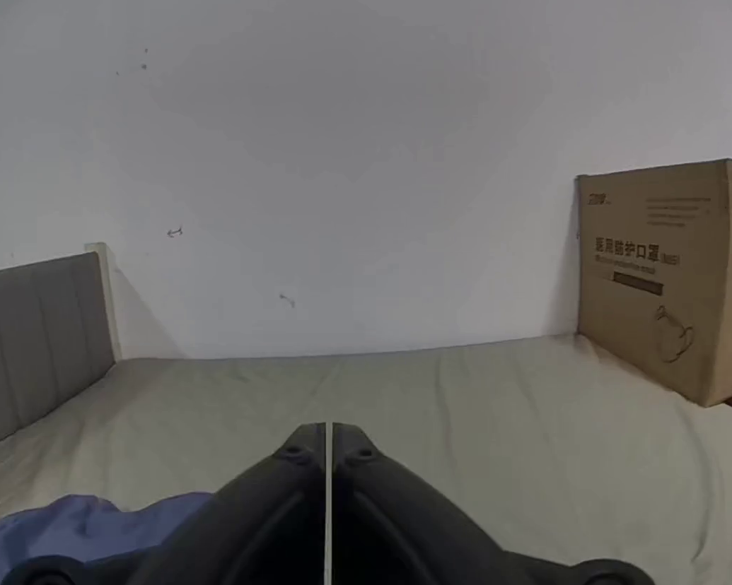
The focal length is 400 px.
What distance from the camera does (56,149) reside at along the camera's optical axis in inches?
40.26

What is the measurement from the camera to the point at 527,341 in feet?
3.791

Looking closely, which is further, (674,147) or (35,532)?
(674,147)

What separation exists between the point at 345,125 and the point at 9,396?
110.3cm

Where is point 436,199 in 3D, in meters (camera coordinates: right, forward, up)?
(0.205, 1.119, 0.263)

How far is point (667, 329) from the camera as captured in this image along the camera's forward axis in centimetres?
77.0

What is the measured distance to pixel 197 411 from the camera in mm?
811

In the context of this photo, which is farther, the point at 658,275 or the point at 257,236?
the point at 257,236

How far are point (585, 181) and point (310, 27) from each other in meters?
0.949

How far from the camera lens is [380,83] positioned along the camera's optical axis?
3.415 feet

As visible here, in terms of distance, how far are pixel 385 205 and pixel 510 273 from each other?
428 millimetres

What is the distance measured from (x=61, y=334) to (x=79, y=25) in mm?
1062

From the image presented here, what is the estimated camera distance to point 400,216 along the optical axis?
112.5 cm

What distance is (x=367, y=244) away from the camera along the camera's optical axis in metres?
1.137

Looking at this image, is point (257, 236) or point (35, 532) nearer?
point (35, 532)

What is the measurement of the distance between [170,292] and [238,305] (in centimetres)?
22.6

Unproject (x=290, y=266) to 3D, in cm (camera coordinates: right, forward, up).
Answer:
(-21.7, 114.0, 7.5)

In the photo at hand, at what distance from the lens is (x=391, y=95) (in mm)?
1049

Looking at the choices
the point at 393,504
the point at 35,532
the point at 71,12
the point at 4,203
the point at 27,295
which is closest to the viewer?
the point at 393,504

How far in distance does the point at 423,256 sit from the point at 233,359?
63.5cm

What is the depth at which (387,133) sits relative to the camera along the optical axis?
1.074 meters

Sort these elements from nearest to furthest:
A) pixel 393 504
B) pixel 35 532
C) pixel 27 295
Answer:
1. pixel 393 504
2. pixel 35 532
3. pixel 27 295

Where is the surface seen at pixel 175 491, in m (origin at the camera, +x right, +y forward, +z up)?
(-0.287, 0.535, -0.318)
